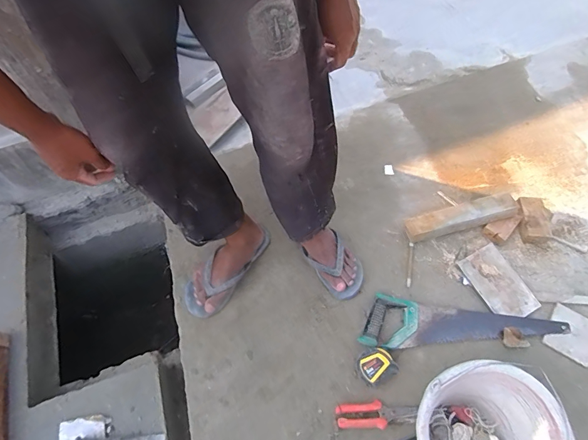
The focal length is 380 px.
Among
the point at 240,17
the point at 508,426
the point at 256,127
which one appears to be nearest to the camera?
the point at 240,17

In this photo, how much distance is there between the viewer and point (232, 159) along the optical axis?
103.8 centimetres

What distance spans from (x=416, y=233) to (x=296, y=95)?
0.536 meters

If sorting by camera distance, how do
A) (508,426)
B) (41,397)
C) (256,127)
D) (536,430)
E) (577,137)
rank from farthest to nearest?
(577,137)
(41,397)
(508,426)
(536,430)
(256,127)

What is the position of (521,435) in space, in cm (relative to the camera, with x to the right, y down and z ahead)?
(41.4, 39.3, 67.3)

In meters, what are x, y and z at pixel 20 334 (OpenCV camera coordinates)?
(-0.608, 0.255, 0.871)

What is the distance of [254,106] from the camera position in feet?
1.708

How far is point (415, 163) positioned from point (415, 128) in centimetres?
12.7

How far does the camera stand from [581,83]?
3.757 ft

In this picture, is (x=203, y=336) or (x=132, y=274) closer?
(x=203, y=336)

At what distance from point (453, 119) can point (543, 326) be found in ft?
2.042

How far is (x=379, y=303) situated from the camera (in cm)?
84.5

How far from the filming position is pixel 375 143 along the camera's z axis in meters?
1.052

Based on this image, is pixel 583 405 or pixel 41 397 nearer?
pixel 583 405

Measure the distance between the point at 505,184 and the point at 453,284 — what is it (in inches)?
12.72

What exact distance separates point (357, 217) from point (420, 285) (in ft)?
0.735

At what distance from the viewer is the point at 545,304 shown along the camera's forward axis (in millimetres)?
828

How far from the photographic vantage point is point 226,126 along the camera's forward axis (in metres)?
1.119

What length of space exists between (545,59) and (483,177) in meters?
0.556

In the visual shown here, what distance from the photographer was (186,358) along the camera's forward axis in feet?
2.711

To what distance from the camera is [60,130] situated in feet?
1.714

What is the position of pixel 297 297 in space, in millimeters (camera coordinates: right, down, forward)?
(8, 181, 880)

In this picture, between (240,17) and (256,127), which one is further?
(256,127)
